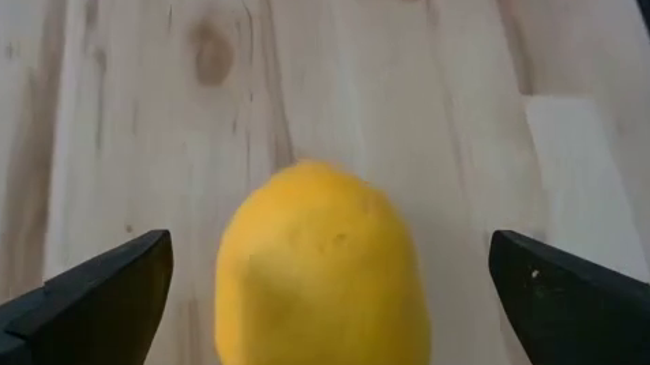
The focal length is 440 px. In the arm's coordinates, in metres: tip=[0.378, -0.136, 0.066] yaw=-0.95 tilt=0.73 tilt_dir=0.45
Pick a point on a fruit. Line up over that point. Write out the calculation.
Fruit: pixel (320, 288)
Going straight down, the gripper lands at: (327, 261)
Error right in the image ≈ -0.002 m
Error up in the image ≈ -0.006 m
Image right, in the arm's axes = (cos(yaw), sin(yaw)) = (cos(-0.95), sin(-0.95)) = (0.582, -0.813)
Image up, in the arm's axes = (-sin(yaw), cos(yaw)) = (0.813, 0.582)
Move = error right * image right + error up * image up = -0.002 * (0.582, -0.813) + (-0.006) * (0.813, 0.582) = (-0.006, -0.002) m
New position = tip + move = (0.378, -0.136) + (-0.006, -0.002) = (0.372, -0.138) m
Length of the move = sqrt((-0.006)^2 + (-0.002)^2) = 0.006 m
Lined up before the move (within 0.02 m)? 0.006 < 0.02, so yes
